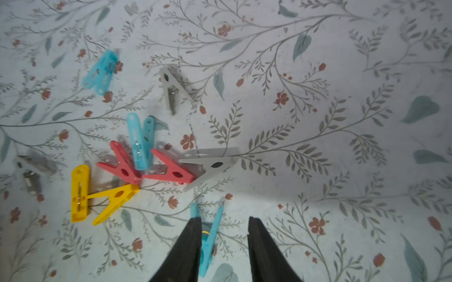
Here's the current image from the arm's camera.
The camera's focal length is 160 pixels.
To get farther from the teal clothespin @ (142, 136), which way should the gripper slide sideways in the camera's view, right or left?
right
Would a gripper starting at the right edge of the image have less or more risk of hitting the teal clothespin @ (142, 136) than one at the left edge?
less
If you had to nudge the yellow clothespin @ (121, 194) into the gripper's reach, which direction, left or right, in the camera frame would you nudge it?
right
